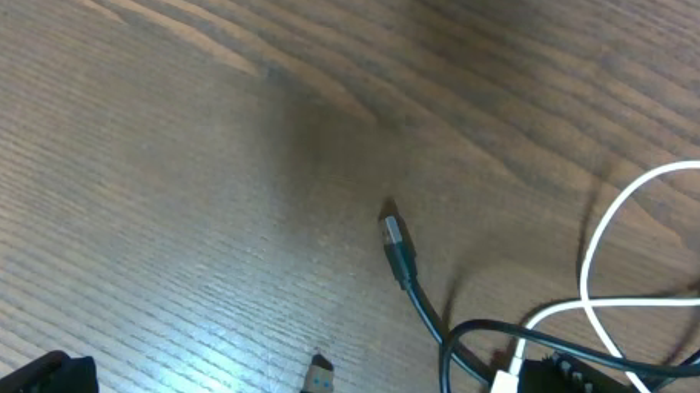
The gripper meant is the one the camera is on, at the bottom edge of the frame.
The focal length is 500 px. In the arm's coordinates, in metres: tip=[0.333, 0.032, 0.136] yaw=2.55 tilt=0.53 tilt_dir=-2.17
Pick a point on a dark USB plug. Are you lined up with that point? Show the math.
Dark USB plug: pixel (318, 381)
Going straight down, the gripper lands at: (305, 299)
Gap right in the image ≈ 0.007 m
Gap up in the image ≈ -0.040 m
Image right, in the arm's axes = (cos(yaw), sin(yaw)) = (cos(2.55), sin(2.55)) = (-0.830, 0.558)
Image up, in the arm's axes = (-sin(yaw), cos(yaw)) = (-0.558, -0.830)
Move = gap right · image right + gap up · image up = 0.007 · (-0.830, 0.558) + (-0.040) · (-0.558, -0.830) = (0.017, 0.037) m
Target = tip + move = (0.333, 0.032) + (0.017, 0.037) = (0.350, 0.069) m
Distance to move = √(0.017² + 0.037²) = 0.041 m
Lined up (within 0.02 m)? 0.041 ≥ 0.02, so no
